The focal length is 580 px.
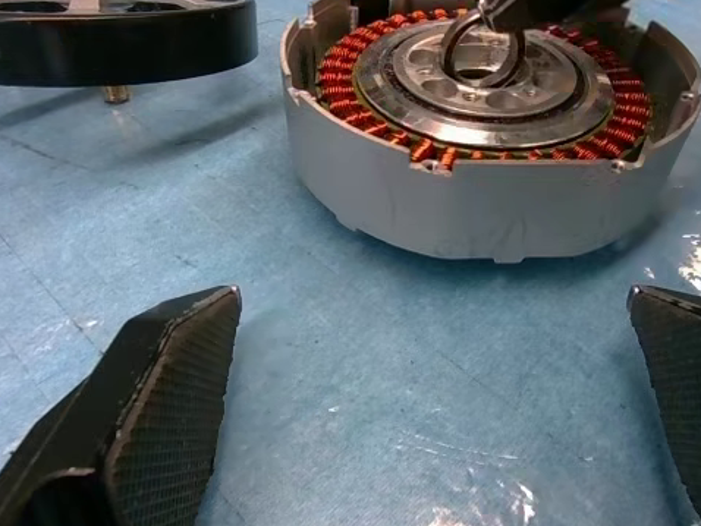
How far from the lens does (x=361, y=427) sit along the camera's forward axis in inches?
3.85

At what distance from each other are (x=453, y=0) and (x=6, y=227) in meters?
0.13

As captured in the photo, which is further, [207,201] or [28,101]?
[28,101]

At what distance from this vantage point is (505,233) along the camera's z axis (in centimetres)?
10.6

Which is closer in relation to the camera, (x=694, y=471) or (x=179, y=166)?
(x=694, y=471)

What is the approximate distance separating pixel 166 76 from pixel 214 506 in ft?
0.30

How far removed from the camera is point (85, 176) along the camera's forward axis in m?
0.14

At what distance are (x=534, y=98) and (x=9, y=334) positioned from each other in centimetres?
11.5

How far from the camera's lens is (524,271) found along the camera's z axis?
0.403 feet

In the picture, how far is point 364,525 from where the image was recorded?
8.7cm

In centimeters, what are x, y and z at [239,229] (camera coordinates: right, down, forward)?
(-2.5, -0.8, 13.1)

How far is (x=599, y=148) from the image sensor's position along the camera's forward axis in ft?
0.37

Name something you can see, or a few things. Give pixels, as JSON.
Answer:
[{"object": "thin dark ring", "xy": [484, 50]}]

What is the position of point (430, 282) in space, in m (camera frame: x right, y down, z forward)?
(0.017, 0.004, 0.121)

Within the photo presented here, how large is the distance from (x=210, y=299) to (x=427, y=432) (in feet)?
0.14

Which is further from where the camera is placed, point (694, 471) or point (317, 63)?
point (317, 63)

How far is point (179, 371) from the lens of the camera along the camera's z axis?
7.9 cm

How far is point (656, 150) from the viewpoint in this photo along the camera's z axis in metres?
0.10
